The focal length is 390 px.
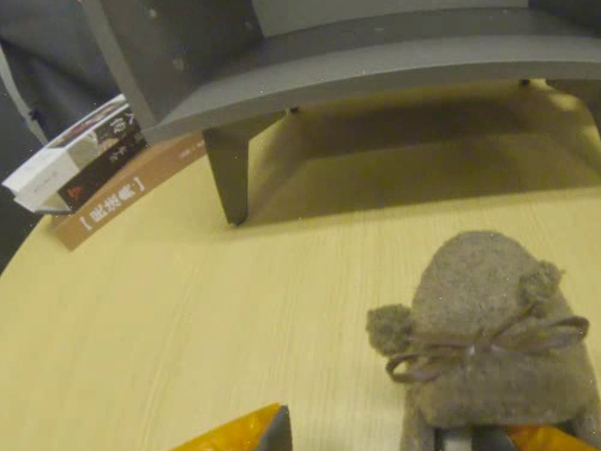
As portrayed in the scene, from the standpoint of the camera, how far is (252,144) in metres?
0.483

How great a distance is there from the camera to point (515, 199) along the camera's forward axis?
0.263m

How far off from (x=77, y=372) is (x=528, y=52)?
427 millimetres

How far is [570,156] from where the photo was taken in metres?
0.284

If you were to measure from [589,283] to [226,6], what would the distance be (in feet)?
1.516

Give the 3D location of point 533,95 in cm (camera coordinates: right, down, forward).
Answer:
(28.1, -20.0, 39.8)

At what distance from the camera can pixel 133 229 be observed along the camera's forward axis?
0.425m

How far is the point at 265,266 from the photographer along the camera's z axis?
0.293 meters

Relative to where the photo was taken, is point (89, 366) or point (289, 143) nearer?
point (89, 366)

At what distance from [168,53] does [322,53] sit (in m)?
0.128

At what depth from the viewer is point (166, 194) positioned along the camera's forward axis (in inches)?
18.44

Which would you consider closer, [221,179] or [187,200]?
[221,179]

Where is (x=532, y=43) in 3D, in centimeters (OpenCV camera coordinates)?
(15.3, -15.6, 20.9)

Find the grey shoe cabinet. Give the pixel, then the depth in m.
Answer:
[377,52], 0.256 m

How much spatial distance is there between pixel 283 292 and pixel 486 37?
269 millimetres

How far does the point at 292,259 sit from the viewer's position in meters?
0.291

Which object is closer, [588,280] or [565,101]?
[588,280]

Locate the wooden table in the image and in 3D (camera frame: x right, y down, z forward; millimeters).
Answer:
(173, 302), at (-105, 68, 295)

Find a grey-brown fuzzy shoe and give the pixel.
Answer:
(491, 341)

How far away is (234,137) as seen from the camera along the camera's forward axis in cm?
30.6
